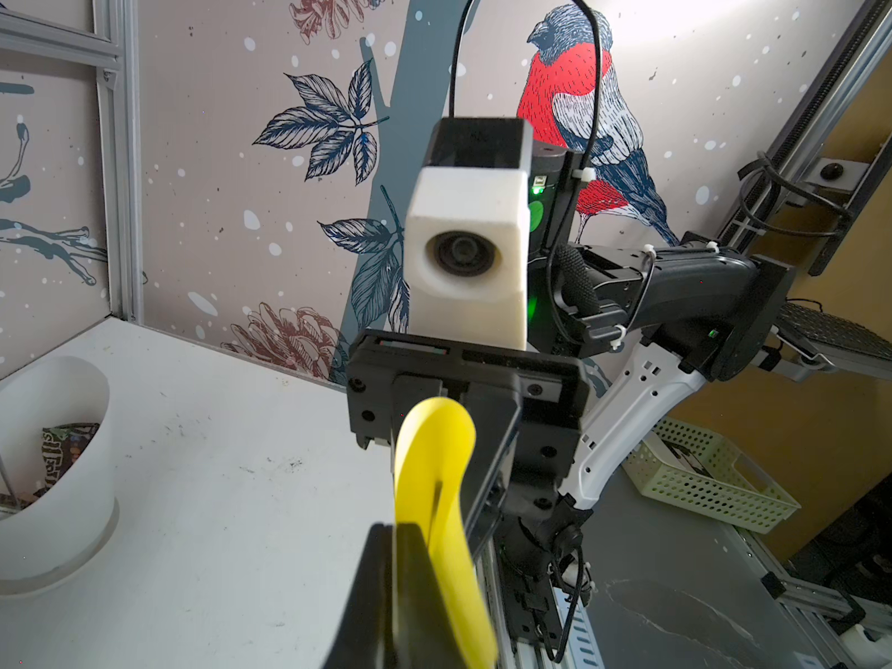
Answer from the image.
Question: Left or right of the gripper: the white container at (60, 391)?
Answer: left

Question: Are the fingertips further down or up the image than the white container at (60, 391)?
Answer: down

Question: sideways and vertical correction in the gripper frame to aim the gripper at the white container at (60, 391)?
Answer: 33.7 cm to the left and 13.3 cm down

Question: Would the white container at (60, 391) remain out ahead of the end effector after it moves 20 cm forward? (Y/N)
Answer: Y

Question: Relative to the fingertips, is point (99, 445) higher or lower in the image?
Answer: higher

